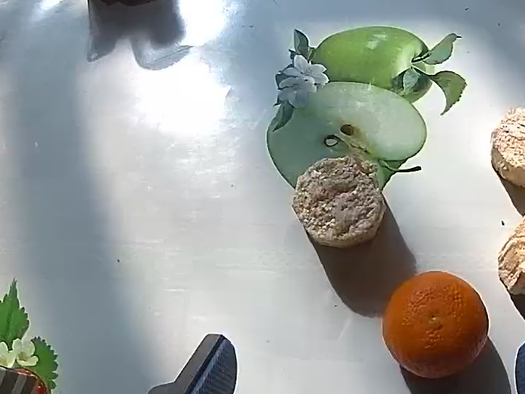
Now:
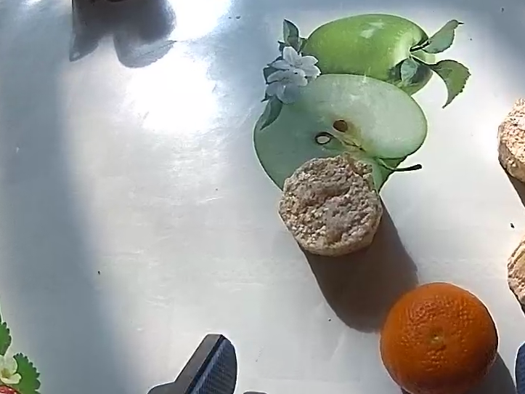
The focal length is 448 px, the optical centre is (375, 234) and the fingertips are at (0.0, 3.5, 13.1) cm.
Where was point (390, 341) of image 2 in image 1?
[392, 322]
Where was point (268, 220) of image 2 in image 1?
[280, 215]
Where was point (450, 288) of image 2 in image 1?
[446, 276]
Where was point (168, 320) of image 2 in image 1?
[184, 305]
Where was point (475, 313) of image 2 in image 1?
[468, 297]
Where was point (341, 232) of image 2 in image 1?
[349, 225]
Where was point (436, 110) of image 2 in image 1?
[435, 117]
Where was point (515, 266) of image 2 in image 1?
[505, 259]
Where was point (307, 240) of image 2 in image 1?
[317, 231]
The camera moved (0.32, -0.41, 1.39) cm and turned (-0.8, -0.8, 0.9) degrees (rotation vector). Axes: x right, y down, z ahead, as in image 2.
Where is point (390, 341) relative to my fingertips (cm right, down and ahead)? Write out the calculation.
Same point in image 1: (392, 322)
Lens distortion: small
Without the rotation = (392, 322) rotated by (0.8, 0.8, -0.9) degrees = (400, 315)
Disparity in y = 315 - 341 = -26 px
Pixels from centre = 315 - 234 = 81 px
Depth = (focal length × move down - pixels from centre × move ahead) / disparity = (448 × (-0.41) - 81 × 1.39) / (-26) = (-183.68 - 112.59) / (-26) = -296.27 / (-26) = 11.4 cm
Right of the camera = (x - centre x) × depth / focal length = (390 - 375) × 11.4 / 448 = 0.4 cm
Down from the camera = (y - centre y) × depth / focal length = (341 - 234) × 11.4 / 448 = 2.7 cm
Offset = (right, down, depth) - fingertips = (0.4, 2.7, 11.4) - (0.0, 3.5, 13.1) = (0.4, -0.8, -1.7) cm
Between the fingers? maybe
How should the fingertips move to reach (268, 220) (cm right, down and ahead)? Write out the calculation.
Same point in image 1: (280, 215)
Lens distortion: small
Without the rotation = (280, 215) rotated by (0.8, 0.8, -0.9) degrees = (286, 210)
Disparity in x = 286 - 268 = 18 px
Pixels from centre = 286 - 375 = -89 px
Depth = (focal length × move right - pixels from centre × move ahead) / disparity = (448 × 0.32 - (-89) × 1.39) / 18 = (143.36 - (-123.71)) / 18 = 267.07 / 18 = 14.8 cm
Right of the camera = (x - centre x) × depth / focal length = (268 - 375) × 14.8 / 448 = -3.5 cm
Down from the camera = (y - centre y) × depth / focal length = (220 - 234) × 14.8 / 448 = -0.5 cm
Offset = (right, down, depth) - fingertips = (-3.5, -0.5, 14.8) - (0.0, 3.5, 13.1) = (-3.5, -4.0, 1.7) cm
Between the fingers? no
